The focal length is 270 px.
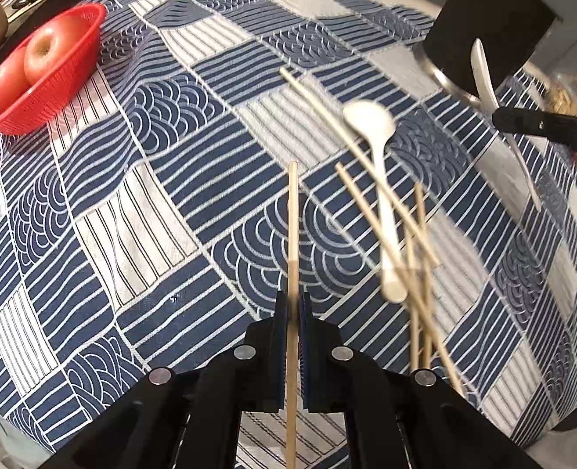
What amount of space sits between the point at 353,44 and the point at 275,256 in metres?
0.232

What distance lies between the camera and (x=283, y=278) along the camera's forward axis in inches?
6.17

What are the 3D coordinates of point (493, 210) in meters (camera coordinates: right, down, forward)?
(0.181, -0.021, 0.188)

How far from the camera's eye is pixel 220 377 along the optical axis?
67 millimetres

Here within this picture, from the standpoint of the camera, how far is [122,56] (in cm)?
19.3

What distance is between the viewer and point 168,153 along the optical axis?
0.557 feet

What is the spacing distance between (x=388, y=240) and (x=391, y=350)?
0.231 feet

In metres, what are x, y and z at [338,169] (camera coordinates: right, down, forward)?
(0.033, -0.043, 0.173)

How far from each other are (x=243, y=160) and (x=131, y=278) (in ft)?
0.345

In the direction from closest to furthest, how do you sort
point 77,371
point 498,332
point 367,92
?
point 77,371 < point 498,332 < point 367,92

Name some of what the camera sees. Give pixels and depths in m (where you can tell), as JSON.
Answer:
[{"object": "wooden chopstick", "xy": [292, 233]}, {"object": "small white spoon", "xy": [373, 132], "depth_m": 0.179}, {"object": "holder", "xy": [493, 13]}, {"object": "red basket", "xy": [54, 75]}]

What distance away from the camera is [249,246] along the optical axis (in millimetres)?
159

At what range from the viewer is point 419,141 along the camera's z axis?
196 millimetres

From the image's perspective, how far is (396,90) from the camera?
0.210 m

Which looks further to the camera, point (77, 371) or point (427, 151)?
point (427, 151)

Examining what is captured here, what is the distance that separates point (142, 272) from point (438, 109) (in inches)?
11.07

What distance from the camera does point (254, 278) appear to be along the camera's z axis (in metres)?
0.155

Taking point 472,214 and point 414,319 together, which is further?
point 472,214
